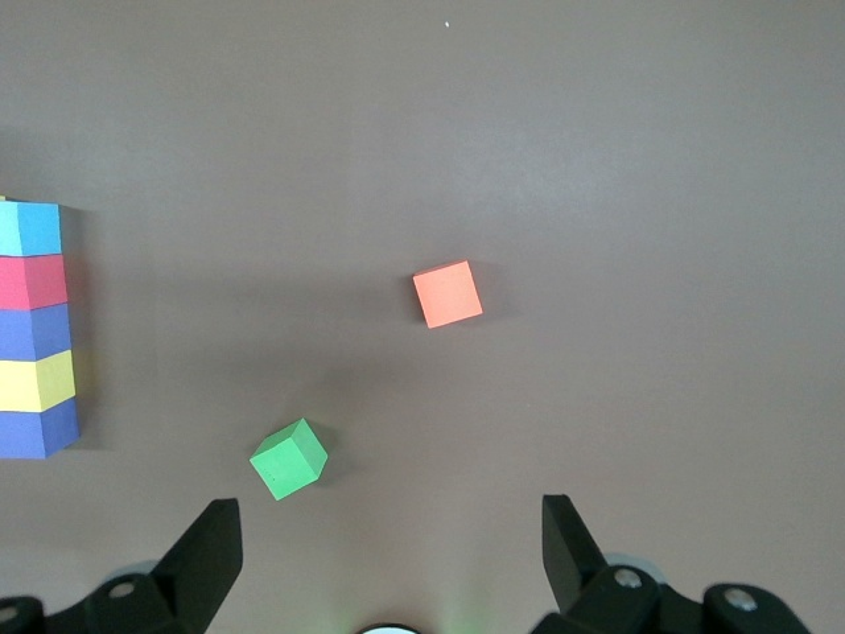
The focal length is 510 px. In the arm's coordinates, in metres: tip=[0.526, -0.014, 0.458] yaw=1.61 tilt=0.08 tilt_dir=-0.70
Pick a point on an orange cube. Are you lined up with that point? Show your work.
Orange cube: at (446, 291)
Spot straight below the gripper: (431, 308)
Error right in the image ≈ 0.017 m
Error up in the image ≈ 0.018 m
Image right, in the arm's axes = (cos(yaw), sin(yaw)) = (cos(1.61), sin(1.61)) = (-0.039, 0.999)
Image up, in the arm's axes = (-sin(yaw), cos(yaw)) = (-0.999, -0.039)
Move = error right × image right + error up × image up = 0.017 × (-0.039, 0.999) + 0.018 × (-0.999, -0.039) = (-0.019, 0.016) m
Goal = tip + move = (0.526, -0.014) + (-0.019, 0.016) = (0.507, 0.002) m
Length of the move = √((-0.019)² + 0.016²) = 0.025 m
Lined up (within 0.02 m)? 0.025 ≥ 0.02, so no
